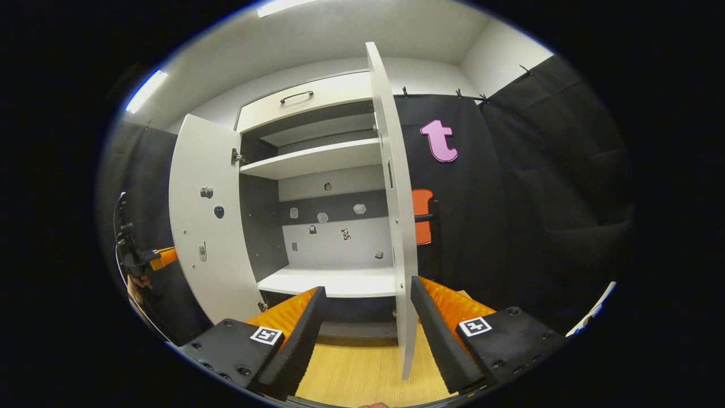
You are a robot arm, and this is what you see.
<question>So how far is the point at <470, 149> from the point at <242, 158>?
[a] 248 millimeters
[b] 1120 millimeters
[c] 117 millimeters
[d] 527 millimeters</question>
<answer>b</answer>
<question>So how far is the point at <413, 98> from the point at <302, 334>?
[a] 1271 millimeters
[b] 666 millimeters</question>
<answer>a</answer>
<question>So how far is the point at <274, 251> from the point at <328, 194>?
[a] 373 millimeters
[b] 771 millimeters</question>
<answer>a</answer>
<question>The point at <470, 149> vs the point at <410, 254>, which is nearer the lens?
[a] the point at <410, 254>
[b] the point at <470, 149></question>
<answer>a</answer>
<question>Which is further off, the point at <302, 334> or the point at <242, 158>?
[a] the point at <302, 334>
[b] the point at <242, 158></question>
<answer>b</answer>
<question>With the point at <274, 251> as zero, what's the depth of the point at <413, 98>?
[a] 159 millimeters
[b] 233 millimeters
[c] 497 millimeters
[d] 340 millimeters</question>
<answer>b</answer>
